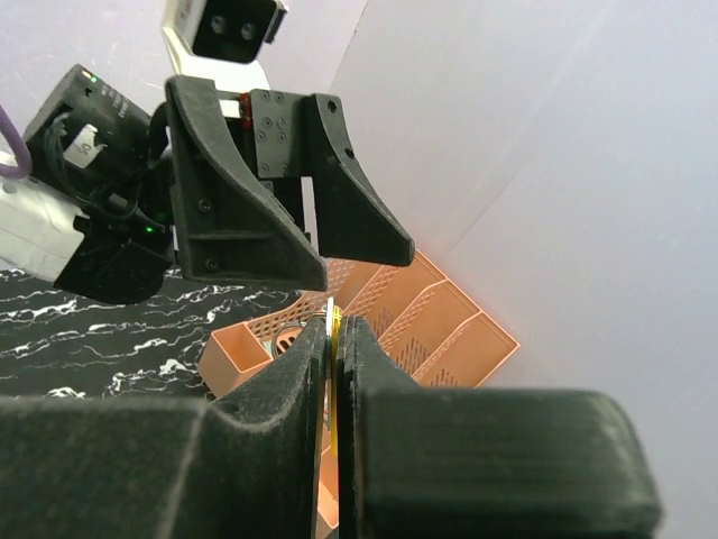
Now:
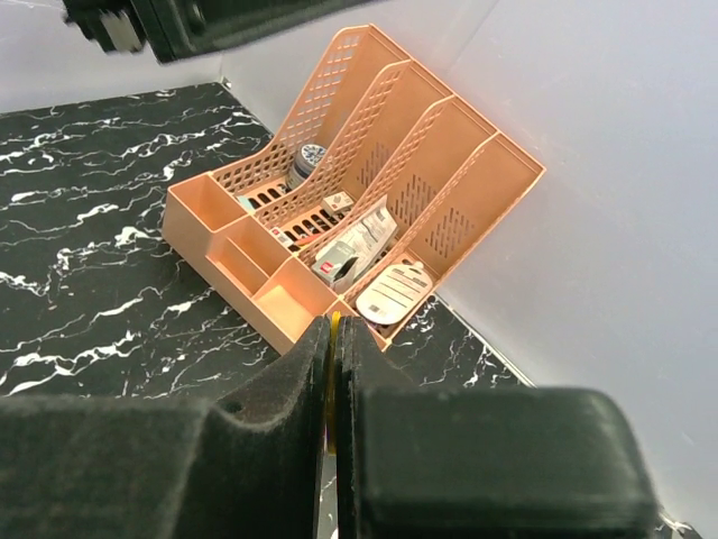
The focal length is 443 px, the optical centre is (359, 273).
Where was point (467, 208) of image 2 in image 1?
[456, 370]
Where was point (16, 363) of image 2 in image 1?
hidden
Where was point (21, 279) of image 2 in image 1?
[82, 394]
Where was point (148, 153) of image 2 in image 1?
[197, 299]
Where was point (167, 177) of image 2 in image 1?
[209, 321]
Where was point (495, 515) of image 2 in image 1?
on the gripper
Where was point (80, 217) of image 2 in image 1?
[136, 347]
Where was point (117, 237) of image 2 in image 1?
[161, 367]
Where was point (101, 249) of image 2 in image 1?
[147, 376]
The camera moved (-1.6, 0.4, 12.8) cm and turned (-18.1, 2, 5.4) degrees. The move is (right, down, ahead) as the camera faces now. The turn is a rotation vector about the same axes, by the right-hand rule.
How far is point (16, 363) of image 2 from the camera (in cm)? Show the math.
Same point in image 1: hidden, so can't triangulate
Depth by eye ~ 43.6 cm
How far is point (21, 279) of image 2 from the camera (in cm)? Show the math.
Same point in image 1: (82, 394)
Lens distortion: small
Corrected for the turn = (82, 394) rotated by (18.1, -2, -5.4) degrees = (79, 278)
Parallax in x = 79 - 21 = 58 px
Pixels from centre = 79 - 359 = -280 px
Depth = (focal length * move right - pixels from centre * move ahead) / parallax = (443 * (-1.6) - (-280) * 12.8) / 58 = (-708.8 - (-3584)) / 58 = 2875.2 / 58 = 49.6 cm
